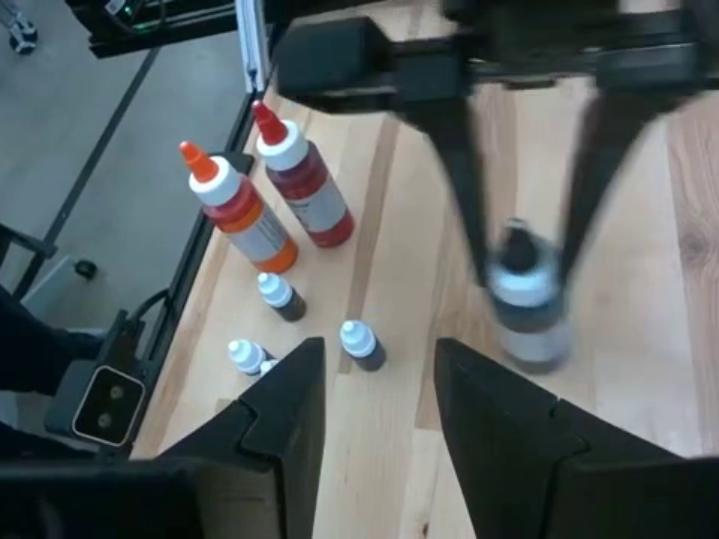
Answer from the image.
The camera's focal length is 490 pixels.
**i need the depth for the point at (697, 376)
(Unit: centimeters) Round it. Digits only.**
25

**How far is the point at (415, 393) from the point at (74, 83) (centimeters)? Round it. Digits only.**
281

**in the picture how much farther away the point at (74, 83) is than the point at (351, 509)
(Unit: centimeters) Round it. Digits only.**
216

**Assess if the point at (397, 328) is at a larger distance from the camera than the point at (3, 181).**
no

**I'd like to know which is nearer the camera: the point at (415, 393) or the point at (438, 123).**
point at (438, 123)

